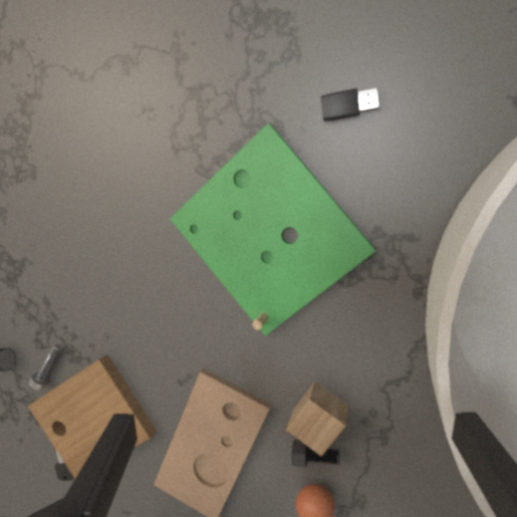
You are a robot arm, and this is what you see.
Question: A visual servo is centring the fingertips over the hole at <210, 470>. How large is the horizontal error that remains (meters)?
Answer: 0.178 meters

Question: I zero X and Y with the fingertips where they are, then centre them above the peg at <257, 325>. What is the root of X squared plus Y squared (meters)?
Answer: 0.053 meters

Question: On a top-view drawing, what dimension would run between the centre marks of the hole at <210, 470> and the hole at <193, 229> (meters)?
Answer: 0.201 meters

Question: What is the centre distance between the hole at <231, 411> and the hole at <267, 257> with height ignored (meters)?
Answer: 0.129 meters

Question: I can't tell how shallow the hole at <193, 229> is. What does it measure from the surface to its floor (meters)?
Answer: 0.004 meters

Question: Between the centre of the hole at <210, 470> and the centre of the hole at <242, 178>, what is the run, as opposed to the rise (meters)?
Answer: 0.240 meters

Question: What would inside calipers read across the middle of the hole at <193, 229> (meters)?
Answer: 0.007 meters

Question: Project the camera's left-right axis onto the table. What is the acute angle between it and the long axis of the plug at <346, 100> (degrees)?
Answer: 8 deg

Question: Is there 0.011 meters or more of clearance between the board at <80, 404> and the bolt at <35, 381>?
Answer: nope

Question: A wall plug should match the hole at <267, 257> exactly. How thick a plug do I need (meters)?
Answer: 0.009 meters

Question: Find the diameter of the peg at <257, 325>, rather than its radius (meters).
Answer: 0.007 meters

